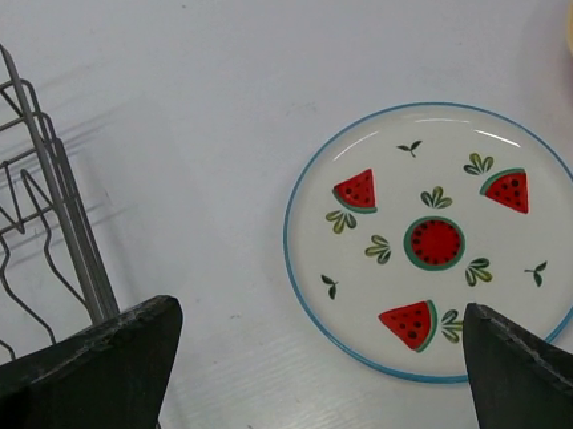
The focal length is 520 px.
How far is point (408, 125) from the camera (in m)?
0.404
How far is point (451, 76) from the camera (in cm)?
43.3
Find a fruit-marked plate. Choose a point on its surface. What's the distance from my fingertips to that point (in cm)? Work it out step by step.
Where the fingertips would meet: at (317, 313), depth ≈ 14.9 cm
Fruit-marked plate: at (435, 209), depth ≈ 37.8 cm
Forward = object depth − fingertip depth = 37.8 − 14.9 = 22.9 cm
Right of the fingertips ≈ 7.6 cm
Down from the fingertips ≈ -5.0 cm
Straight-line distance = √(forward² + right² + down²) = √(22.9² + 7.6² + (-5.0)²) = 24.6 cm
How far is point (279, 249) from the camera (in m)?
0.387
